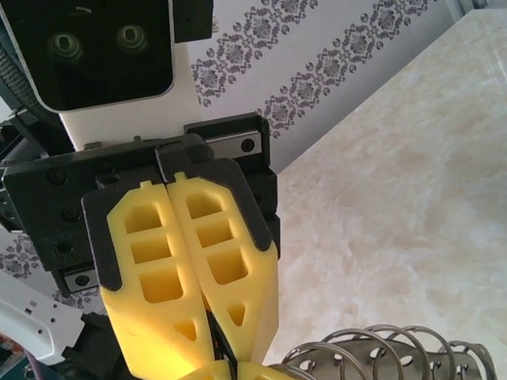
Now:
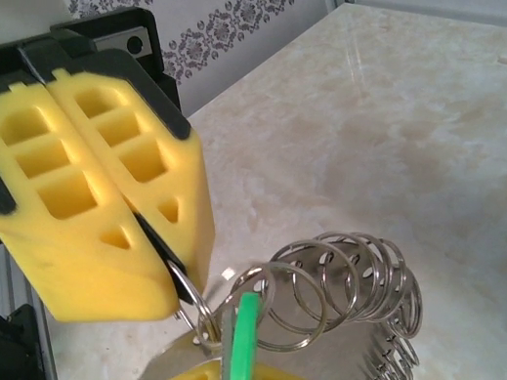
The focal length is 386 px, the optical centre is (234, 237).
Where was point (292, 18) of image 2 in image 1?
[410, 38]
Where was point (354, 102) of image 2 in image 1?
[468, 126]
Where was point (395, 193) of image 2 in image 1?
[504, 234]
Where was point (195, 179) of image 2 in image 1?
moved
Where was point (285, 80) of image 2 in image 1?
[396, 108]
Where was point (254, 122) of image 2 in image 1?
[360, 157]
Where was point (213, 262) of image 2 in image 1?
[307, 302]
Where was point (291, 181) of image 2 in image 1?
[390, 219]
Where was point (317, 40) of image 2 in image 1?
[435, 59]
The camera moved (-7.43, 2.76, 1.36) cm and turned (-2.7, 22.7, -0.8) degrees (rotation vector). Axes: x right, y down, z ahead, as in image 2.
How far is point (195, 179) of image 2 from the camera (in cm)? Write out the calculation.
Same point in image 1: it moved, so can't triangulate
Depth ≈ 9.0 cm
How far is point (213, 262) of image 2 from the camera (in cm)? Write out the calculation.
Same point in image 1: (307, 302)
Lens distortion: small
Without the rotation = (307, 302) rotated by (2.7, -22.7, 0.8) degrees = (151, 283)
Shift in x = 151 − 213 = -62 px
Pixels from centre = 151 − 234 = -83 px
Depth = (focal length × move right − pixels from centre × move ahead) / shift = (386 × (-7.43) − (-83) × 1.36) / (-62) = (-2867.98 − (-112.88)) / (-62) = -2755.1 / (-62) = 44.4 cm
